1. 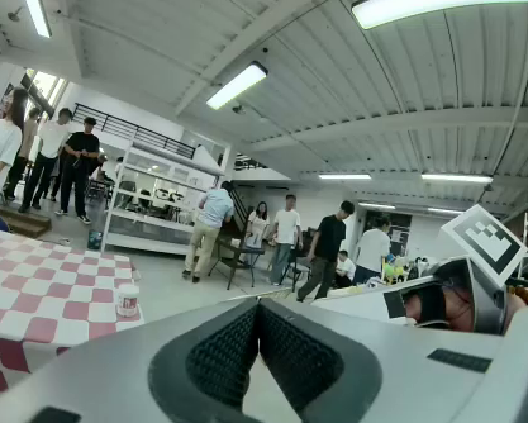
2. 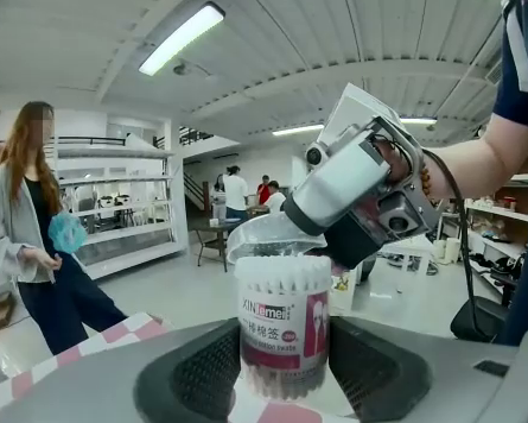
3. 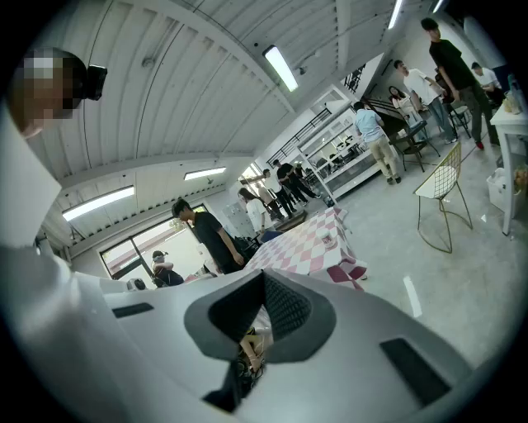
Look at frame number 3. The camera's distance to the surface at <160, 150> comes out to 165 cm.
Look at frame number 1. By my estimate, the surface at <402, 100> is 189 cm from the camera.
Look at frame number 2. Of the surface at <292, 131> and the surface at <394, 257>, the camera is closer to the surface at <394, 257>.
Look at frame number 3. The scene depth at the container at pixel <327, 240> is 49 cm.
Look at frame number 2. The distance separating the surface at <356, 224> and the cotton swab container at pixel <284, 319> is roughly 12 cm.
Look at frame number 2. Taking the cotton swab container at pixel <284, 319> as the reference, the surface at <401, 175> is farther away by 6 cm.
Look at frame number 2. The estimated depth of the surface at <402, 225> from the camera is 14 cm.
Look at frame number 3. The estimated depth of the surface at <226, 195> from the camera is 510 cm.
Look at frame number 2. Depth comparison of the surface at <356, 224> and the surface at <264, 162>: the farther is the surface at <264, 162>.
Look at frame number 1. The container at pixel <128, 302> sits 41 cm from the camera.
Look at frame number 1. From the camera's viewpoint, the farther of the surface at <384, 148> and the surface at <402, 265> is the surface at <384, 148>.
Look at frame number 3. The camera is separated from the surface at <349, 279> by 38 cm.
